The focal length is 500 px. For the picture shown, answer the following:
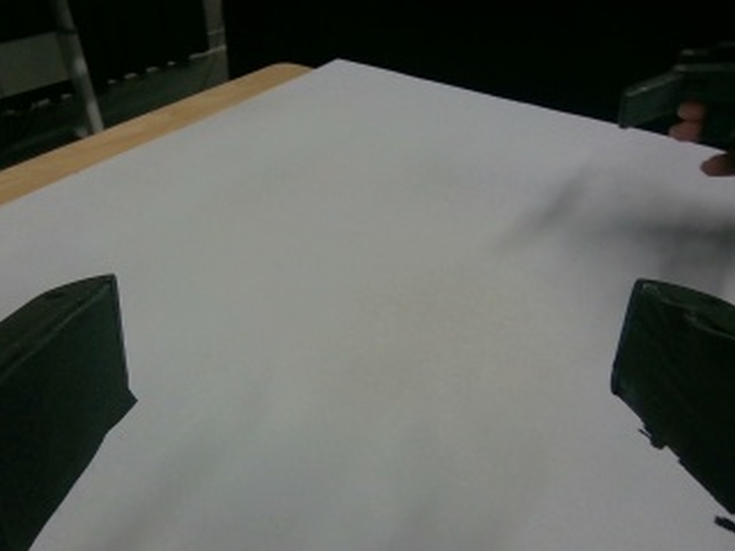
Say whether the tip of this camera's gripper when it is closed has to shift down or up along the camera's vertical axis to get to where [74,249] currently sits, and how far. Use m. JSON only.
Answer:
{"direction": "up", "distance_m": 0.026}

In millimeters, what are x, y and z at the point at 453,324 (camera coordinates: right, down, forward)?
(51, 30, 306)

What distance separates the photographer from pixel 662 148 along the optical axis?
50.8 cm

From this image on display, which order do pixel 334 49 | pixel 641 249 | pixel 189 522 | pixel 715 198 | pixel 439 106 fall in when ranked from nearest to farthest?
pixel 189 522 < pixel 641 249 < pixel 715 198 < pixel 439 106 < pixel 334 49

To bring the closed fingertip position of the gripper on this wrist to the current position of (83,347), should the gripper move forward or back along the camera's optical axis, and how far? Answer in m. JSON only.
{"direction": "back", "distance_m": 0.042}

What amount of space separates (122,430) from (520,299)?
0.24m

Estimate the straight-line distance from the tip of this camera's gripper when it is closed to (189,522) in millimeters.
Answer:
151

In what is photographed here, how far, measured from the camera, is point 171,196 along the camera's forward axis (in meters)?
0.39

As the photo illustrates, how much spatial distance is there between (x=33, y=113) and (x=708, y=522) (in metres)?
1.93

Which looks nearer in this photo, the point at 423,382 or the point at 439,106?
the point at 423,382

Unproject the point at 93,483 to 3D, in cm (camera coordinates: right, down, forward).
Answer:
(-12.2, 9.3, 21.0)

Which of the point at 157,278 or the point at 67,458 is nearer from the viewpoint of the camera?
the point at 67,458

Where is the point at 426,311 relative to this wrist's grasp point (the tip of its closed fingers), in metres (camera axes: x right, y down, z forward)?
(0.036, 0.014, 0.198)

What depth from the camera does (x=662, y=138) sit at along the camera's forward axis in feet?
1.73

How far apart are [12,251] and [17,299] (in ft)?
0.18

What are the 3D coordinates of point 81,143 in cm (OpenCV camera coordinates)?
(-28.9, -13.4, 47.8)

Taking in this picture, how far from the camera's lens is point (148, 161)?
1.404 feet

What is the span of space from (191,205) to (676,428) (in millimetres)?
364

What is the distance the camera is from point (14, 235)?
13.27 inches

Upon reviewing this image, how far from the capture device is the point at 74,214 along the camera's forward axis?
0.36 metres

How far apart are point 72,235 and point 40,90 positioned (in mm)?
1520

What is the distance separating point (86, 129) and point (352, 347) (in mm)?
1656

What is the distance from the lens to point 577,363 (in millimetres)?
290

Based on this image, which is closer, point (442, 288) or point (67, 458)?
point (67, 458)

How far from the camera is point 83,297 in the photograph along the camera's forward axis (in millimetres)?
74

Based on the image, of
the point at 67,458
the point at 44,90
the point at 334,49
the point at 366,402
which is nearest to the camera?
the point at 67,458

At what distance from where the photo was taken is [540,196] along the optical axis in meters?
0.43
